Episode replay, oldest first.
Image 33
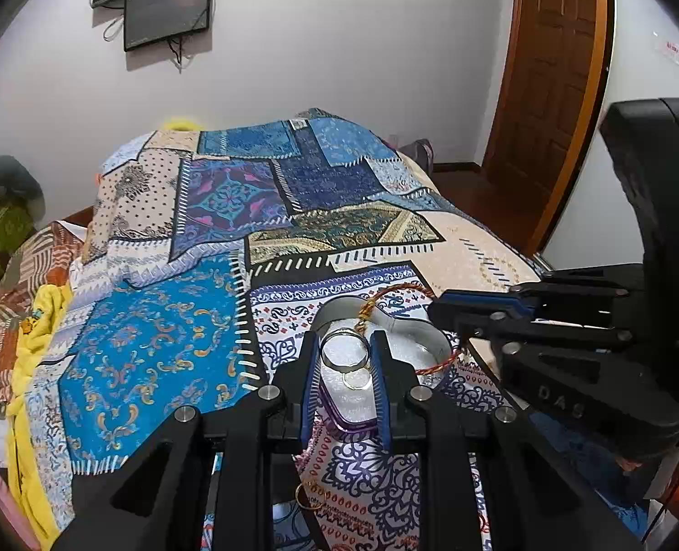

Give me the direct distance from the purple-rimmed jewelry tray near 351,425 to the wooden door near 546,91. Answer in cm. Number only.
204.0

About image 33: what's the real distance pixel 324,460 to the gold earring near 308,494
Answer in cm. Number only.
2.7

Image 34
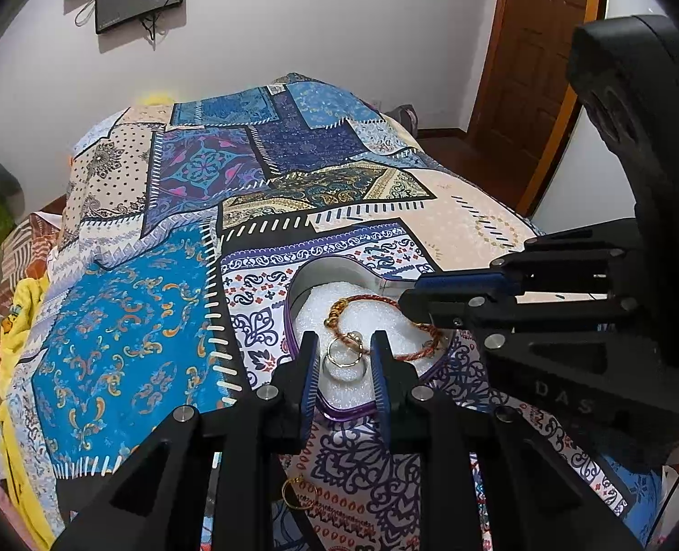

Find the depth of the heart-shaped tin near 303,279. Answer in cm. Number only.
16.8

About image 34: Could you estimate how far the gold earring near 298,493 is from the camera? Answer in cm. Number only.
11.7

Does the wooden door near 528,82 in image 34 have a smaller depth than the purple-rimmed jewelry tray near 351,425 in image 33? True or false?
False.

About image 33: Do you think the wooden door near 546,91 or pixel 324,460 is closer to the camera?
pixel 324,460

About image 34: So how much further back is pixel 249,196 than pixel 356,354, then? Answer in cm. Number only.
16.6

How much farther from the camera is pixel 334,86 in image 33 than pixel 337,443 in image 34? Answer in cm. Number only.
108.0

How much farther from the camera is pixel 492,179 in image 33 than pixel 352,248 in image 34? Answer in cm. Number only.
159.2

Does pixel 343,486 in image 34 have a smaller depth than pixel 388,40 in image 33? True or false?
True.

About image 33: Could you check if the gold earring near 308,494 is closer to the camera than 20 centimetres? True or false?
True.

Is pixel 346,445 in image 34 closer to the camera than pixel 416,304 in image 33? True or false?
True.

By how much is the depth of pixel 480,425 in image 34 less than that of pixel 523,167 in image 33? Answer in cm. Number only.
143.7

